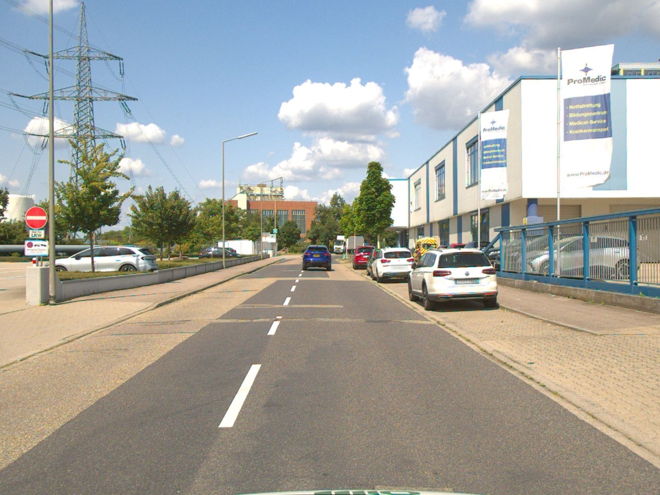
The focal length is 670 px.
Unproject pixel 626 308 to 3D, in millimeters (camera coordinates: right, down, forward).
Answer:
(6207, 1223, 13935)

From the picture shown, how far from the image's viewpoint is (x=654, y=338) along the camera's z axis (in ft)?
32.7

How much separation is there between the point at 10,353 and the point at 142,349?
209cm

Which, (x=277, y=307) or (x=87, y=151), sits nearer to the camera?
(x=277, y=307)

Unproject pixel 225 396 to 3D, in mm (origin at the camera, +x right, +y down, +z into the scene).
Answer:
(-1071, 1452, 6825)

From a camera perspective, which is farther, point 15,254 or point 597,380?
point 15,254

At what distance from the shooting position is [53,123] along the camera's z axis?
57.3ft

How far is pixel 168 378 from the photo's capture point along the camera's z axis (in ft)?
25.8

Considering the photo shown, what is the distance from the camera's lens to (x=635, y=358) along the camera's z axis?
8.67 meters

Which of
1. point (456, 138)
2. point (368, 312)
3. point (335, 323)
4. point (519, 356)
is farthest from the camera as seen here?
point (456, 138)

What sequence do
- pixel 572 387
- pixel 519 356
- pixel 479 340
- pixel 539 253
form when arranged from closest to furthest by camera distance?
pixel 572 387 → pixel 519 356 → pixel 479 340 → pixel 539 253

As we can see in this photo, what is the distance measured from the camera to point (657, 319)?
471 inches

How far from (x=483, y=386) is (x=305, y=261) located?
119 ft

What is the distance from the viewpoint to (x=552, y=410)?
250 inches

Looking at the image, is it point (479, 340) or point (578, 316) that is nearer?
point (479, 340)

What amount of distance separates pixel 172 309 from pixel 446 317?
6.81m

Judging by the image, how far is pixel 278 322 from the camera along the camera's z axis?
13.2m

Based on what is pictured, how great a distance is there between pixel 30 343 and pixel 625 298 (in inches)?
465

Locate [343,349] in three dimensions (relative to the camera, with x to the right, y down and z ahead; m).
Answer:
(0.20, 1.45, 9.95)

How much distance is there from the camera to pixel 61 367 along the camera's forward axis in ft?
28.9

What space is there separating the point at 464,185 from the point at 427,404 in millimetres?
48765

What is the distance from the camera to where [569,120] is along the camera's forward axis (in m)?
20.4

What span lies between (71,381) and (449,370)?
457cm
